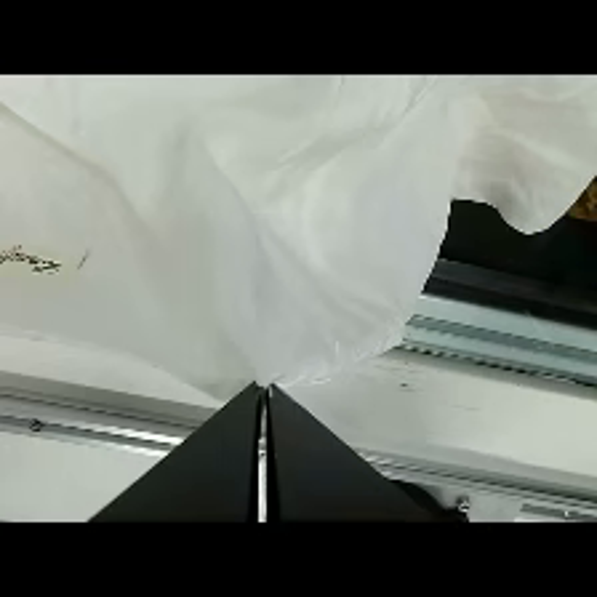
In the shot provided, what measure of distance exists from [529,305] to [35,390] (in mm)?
312

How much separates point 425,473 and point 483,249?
17.0 cm

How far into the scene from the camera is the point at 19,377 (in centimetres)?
39.1

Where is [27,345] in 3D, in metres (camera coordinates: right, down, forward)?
(-0.146, 0.011, 0.386)

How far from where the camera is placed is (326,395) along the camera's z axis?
40.0 cm

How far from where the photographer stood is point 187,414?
405mm

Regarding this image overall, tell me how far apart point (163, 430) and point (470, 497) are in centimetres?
22.6

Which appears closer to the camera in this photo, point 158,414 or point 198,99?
point 198,99

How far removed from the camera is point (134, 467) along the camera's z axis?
1.398 ft

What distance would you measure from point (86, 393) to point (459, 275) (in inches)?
9.58

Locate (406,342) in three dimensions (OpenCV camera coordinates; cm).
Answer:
(9.2, 0.9, 38.2)

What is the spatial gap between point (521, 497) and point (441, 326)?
161 millimetres

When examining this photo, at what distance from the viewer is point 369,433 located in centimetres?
41.6

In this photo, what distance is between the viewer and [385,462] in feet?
1.406

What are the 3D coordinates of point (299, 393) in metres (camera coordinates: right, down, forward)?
(0.026, 0.042, 0.397)

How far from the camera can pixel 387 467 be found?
0.430m

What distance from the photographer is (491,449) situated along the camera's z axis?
42.5 centimetres

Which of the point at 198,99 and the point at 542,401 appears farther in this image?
the point at 542,401

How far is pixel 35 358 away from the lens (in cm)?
38.9
